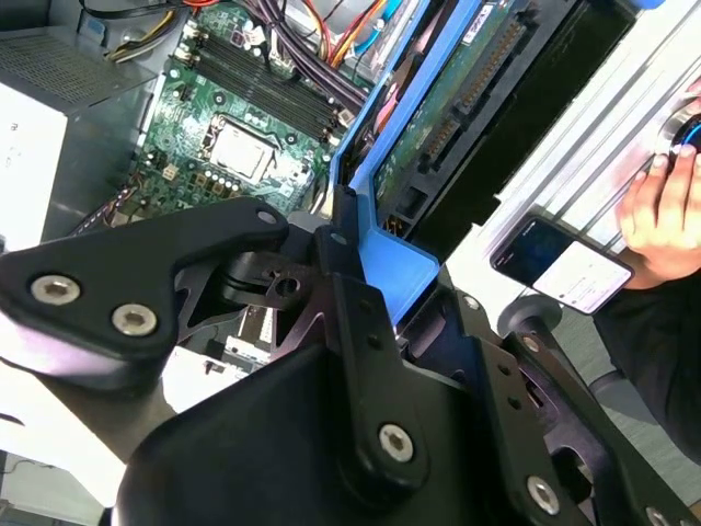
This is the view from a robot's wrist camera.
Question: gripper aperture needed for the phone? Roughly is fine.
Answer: 8 cm.

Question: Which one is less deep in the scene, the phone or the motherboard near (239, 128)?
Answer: The motherboard.

